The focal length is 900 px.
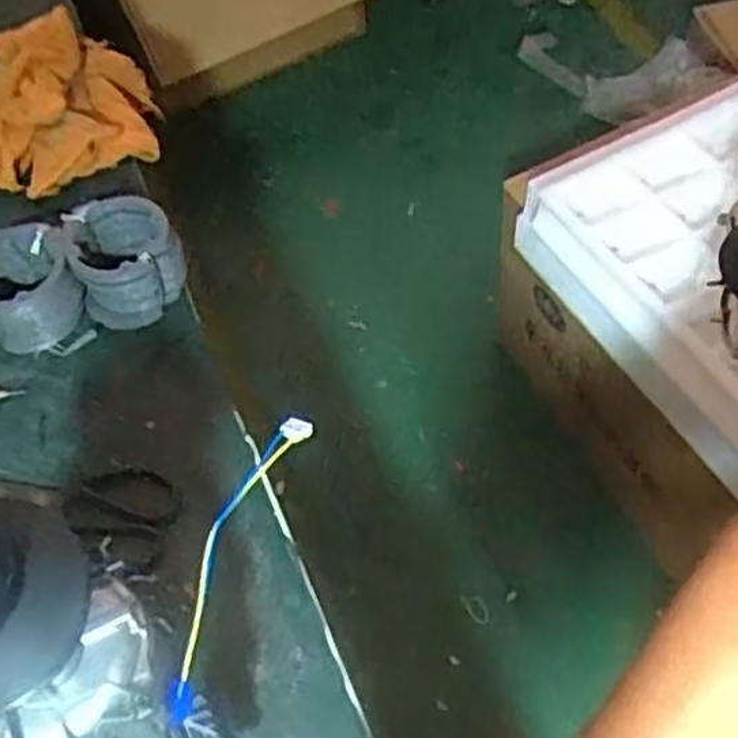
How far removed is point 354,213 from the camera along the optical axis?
1888mm

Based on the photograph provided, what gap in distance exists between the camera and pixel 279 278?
1849 millimetres

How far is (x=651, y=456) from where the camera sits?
1.381 m

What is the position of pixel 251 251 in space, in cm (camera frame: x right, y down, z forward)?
(-24.3, -24.3, 186.0)

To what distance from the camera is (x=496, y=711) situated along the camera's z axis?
139.4 centimetres

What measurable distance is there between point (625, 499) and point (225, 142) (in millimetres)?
1106

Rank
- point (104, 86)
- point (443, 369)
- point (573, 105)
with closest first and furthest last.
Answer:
point (104, 86)
point (443, 369)
point (573, 105)

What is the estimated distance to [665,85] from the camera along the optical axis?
6.517 feet

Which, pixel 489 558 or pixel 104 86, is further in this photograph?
pixel 489 558

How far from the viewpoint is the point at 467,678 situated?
1.409 m

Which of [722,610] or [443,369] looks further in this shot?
[443,369]

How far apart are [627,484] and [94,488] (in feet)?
2.962

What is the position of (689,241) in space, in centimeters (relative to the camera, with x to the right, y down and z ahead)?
(37.0, -14.7, 103.1)

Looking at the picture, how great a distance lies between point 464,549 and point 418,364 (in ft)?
1.225

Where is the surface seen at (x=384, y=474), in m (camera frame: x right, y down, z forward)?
(0.027, 0.182, 1.543)

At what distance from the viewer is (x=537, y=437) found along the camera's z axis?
4.820 feet

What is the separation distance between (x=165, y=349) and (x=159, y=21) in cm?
111.9

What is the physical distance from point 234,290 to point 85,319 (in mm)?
921

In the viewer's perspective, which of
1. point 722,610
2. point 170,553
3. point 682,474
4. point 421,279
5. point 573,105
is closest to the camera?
point 722,610

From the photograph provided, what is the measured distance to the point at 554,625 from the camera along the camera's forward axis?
1.447 meters

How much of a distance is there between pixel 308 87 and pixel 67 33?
39.54 inches

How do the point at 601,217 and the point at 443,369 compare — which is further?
the point at 443,369

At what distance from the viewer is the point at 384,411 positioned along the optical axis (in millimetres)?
1611
